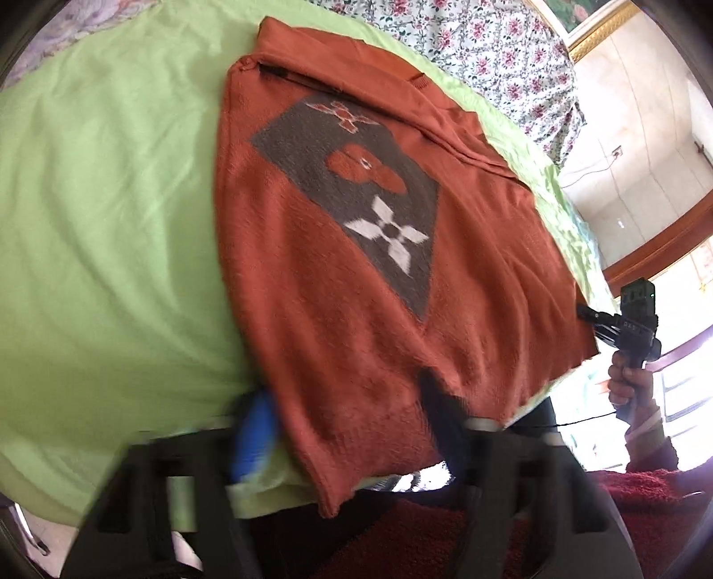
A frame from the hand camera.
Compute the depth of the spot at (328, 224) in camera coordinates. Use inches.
about 5.7 inches
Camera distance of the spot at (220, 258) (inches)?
about 4.8 inches
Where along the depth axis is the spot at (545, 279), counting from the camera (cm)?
about 30.2 centimeters
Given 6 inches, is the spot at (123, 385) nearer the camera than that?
yes
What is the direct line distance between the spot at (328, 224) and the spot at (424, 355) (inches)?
about 3.5 inches
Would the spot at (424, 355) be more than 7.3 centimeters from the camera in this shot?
yes
